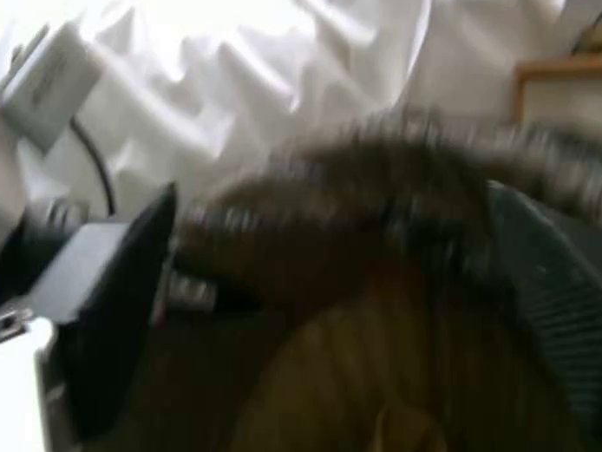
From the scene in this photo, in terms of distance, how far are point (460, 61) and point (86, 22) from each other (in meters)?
0.43

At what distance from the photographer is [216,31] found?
15.24 inches

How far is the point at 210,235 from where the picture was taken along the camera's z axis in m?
0.21

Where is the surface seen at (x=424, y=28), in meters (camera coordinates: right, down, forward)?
(0.117, -0.141, 0.395)

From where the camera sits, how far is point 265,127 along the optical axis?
0.40 m

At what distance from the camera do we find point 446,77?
538mm

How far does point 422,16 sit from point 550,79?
20.6 cm

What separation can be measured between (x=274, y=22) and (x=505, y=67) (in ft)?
1.07

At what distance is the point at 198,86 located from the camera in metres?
0.38

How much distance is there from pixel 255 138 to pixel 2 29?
0.23 m

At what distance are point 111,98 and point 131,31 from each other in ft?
0.17

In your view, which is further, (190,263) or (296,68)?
(296,68)

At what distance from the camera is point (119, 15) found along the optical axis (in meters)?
0.38

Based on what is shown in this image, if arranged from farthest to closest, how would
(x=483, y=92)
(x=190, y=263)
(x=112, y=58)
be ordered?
(x=483, y=92) > (x=112, y=58) > (x=190, y=263)

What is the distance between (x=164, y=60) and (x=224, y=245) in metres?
0.22

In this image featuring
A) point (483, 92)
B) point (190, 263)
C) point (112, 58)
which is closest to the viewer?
point (190, 263)

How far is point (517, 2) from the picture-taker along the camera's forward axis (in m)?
0.53

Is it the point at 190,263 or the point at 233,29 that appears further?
the point at 233,29

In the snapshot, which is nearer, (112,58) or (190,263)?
(190,263)

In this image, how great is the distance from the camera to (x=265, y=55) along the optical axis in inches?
15.36

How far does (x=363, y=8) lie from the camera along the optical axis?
38.9cm

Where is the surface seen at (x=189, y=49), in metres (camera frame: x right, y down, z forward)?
(-0.103, -0.122, 0.382)

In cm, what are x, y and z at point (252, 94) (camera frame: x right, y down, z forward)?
(-4.6, -9.2, 39.0)
